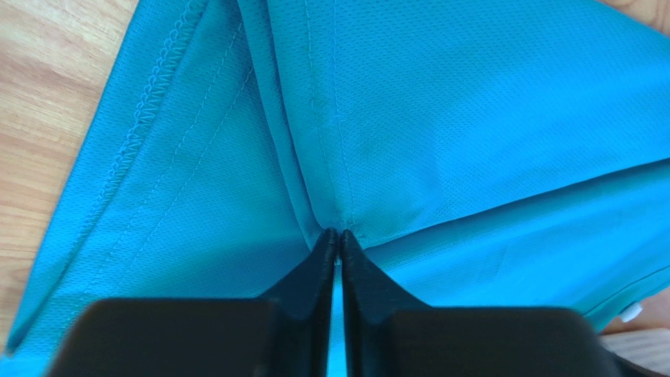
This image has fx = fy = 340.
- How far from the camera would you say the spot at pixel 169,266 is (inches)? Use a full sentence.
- From the lens, the spot at pixel 169,266 is about 5.5 inches away.
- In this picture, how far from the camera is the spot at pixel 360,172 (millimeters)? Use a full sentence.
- The spot at pixel 360,172 appears at a camera distance of 138 millimeters.
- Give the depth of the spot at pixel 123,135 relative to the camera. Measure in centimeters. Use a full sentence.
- The camera is separated from the spot at pixel 123,135 by 10.2 centimeters.
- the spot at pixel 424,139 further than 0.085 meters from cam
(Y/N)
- Y
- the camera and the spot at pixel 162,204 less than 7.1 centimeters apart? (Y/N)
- N
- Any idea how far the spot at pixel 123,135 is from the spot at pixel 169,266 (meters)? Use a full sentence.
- The actual distance between the spot at pixel 123,135 and the spot at pixel 169,266 is close to 0.062 meters.
